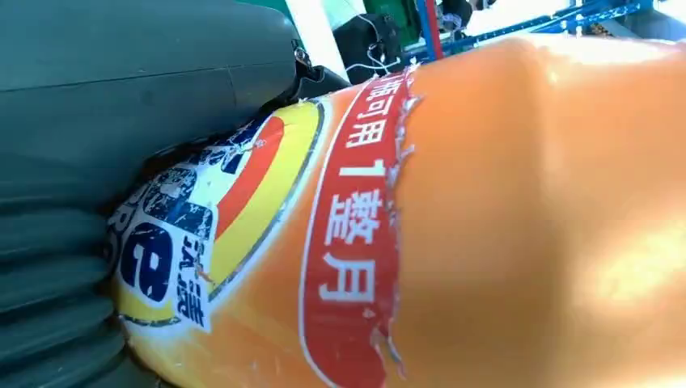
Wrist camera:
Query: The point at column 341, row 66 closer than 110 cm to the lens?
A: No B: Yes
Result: B: Yes
